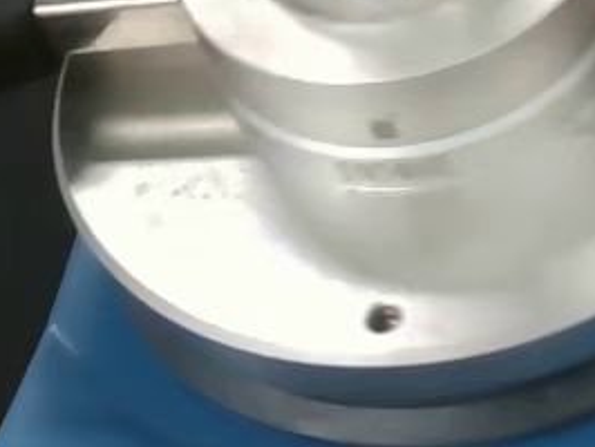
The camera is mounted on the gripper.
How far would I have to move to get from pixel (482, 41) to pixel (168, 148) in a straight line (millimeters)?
84 mm

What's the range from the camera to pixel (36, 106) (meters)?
0.396 m

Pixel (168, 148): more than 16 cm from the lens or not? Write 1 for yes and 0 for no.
1

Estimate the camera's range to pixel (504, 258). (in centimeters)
24.4 cm

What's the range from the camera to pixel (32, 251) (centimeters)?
36.4 cm

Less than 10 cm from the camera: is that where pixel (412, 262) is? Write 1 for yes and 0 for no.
0

